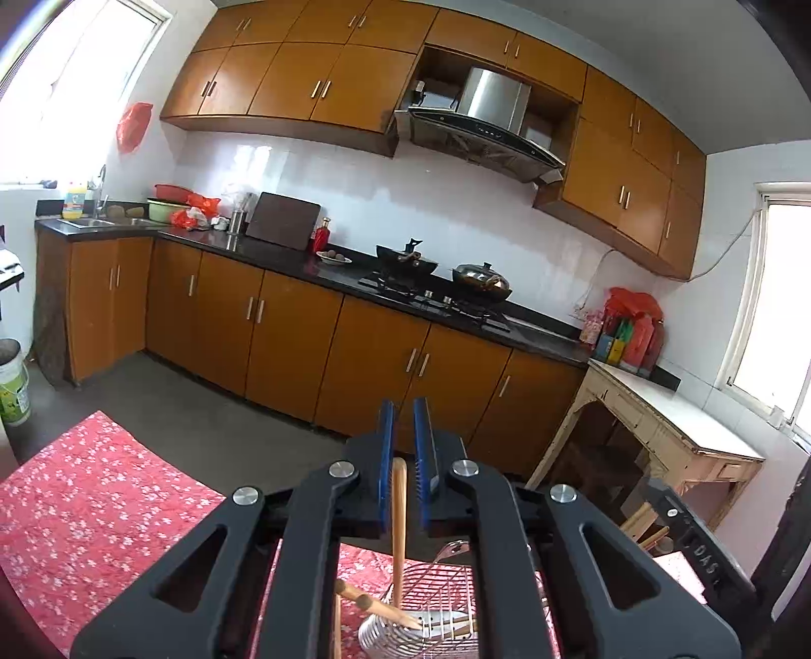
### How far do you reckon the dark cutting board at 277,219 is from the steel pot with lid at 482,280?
about 48.6 inches

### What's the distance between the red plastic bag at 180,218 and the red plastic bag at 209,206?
about 8.9 inches

